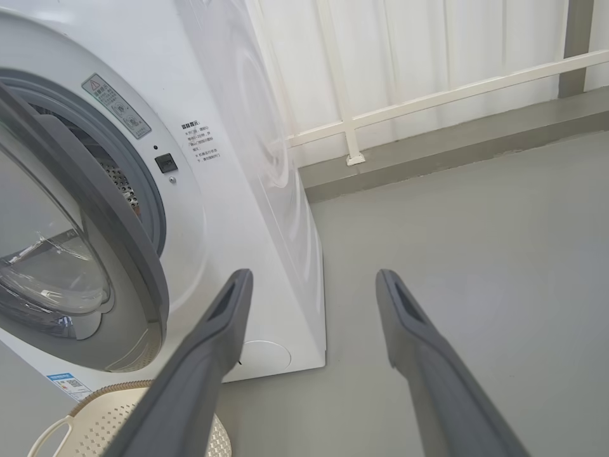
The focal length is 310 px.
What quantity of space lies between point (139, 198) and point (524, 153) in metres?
1.18

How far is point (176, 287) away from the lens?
18.93 inches

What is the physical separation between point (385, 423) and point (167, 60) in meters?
0.55

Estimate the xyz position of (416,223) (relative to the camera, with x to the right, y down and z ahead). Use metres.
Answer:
(0.320, -0.013, 0.877)

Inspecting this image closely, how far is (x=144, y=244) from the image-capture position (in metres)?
0.28

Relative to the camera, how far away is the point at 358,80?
1031 millimetres

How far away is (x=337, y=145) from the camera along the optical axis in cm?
114.0

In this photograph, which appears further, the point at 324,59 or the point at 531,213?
the point at 324,59

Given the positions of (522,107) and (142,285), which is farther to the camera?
(522,107)

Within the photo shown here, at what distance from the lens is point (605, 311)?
496 mm

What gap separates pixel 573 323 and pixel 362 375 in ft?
1.18

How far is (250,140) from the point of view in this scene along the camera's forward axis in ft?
1.36

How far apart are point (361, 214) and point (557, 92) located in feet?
2.86

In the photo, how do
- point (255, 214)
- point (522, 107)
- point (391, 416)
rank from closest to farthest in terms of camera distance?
point (255, 214), point (391, 416), point (522, 107)

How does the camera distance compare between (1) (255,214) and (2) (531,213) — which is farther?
(2) (531,213)

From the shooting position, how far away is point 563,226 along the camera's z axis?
2.280ft

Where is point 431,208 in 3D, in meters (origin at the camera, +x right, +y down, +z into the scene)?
(0.379, -0.059, 0.919)

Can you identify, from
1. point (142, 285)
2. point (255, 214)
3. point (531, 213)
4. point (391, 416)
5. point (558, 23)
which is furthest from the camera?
point (558, 23)

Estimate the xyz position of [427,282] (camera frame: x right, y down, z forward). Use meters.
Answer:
(0.270, 0.119, 0.676)

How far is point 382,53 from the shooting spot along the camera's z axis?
990 millimetres

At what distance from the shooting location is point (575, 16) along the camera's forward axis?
854 mm

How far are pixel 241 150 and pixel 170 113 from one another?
8.6 centimetres

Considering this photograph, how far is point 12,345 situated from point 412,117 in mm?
1277
